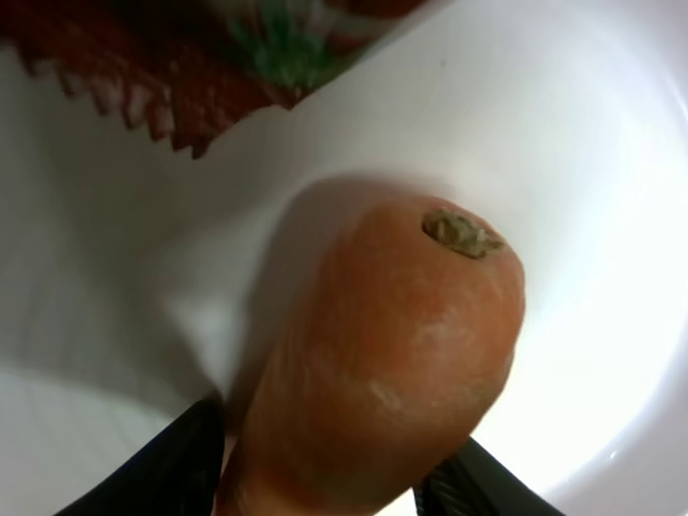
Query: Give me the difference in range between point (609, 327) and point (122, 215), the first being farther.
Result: 0.031 meters
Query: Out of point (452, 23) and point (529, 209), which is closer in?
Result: point (452, 23)
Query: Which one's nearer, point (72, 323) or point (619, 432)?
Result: point (72, 323)
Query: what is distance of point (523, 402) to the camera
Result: 0.107 meters
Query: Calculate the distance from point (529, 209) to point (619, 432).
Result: 0.068 meters
